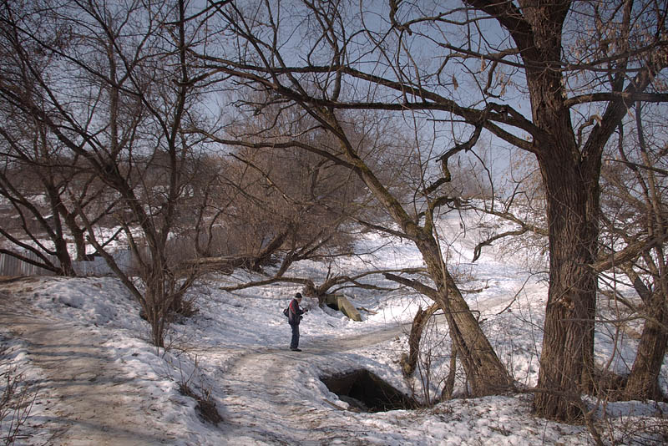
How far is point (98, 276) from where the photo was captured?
12.5 meters

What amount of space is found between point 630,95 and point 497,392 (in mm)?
3704

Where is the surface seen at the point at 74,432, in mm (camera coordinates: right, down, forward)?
(-2163, 1745, 3314)

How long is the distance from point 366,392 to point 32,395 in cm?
710

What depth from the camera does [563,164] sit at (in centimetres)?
436

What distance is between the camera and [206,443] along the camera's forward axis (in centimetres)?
352

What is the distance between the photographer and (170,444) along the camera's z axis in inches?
128

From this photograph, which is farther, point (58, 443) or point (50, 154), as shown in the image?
point (50, 154)

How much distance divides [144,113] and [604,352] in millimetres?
12870

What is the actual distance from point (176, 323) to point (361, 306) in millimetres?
8861

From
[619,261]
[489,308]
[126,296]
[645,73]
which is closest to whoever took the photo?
[645,73]

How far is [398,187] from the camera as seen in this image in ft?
36.3

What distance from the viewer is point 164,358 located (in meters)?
5.66

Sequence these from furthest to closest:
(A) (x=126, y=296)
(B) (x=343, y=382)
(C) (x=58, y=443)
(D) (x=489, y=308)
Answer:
(D) (x=489, y=308) > (A) (x=126, y=296) > (B) (x=343, y=382) > (C) (x=58, y=443)

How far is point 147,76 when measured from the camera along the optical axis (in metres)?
6.46

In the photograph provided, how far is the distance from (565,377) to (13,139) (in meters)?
11.7

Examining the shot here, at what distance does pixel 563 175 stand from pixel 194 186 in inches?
302

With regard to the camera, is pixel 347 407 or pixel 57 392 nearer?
pixel 57 392

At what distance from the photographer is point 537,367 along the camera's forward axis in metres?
10.2

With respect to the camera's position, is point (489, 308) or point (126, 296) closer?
point (126, 296)

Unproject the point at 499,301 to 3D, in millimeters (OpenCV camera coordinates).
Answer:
(7086, 3338, 16984)

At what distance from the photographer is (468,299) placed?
59.1ft

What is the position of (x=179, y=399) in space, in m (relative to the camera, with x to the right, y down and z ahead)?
(-1.66, 1.89, 4.26)
